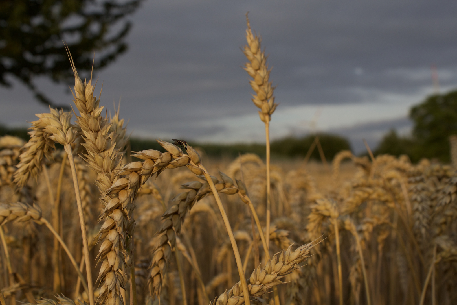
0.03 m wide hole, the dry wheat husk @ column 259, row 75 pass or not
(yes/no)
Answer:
yes
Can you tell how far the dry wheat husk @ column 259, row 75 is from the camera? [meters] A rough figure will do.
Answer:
0.33 m
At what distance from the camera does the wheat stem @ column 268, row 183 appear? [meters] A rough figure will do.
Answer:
0.32 m
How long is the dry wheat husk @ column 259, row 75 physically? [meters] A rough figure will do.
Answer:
0.10 m
